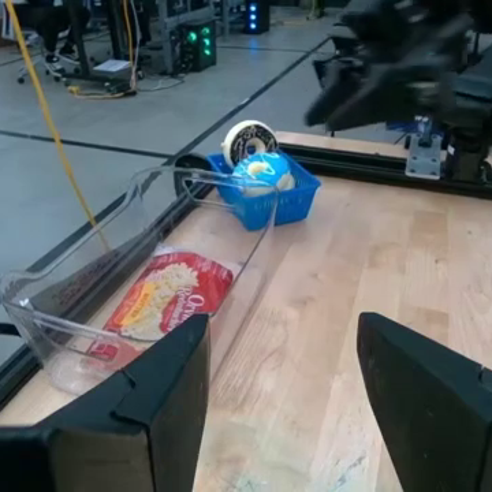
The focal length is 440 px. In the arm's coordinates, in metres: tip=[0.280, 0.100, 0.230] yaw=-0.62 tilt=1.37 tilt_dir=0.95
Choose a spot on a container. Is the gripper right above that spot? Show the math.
Container: pixel (60, 301)
Going straight down, the gripper lands: below the picture
Error right in the picture ≈ -0.194 m
Error up in the picture ≈ 0.266 m
Picture right, in the arm's axes = (cos(yaw), sin(yaw)) = (cos(-0.62), sin(-0.62)) = (0.814, -0.581)
Picture up, in the arm's axes = (-sin(yaw), cos(yaw)) = (0.581, 0.814)
Move = error right * picture right + error up * picture up = -0.194 * (0.814, -0.581) + 0.266 * (0.581, 0.814) = (-0.003, 0.329) m
New position = tip + move = (0.280, 0.100) + (-0.003, 0.329) = (0.277, 0.429) m
Length of the move = sqrt((-0.003)^2 + 0.329^2) = 0.329 m
Lined up (within 0.02 m)? 0.329 >= 0.02, so no
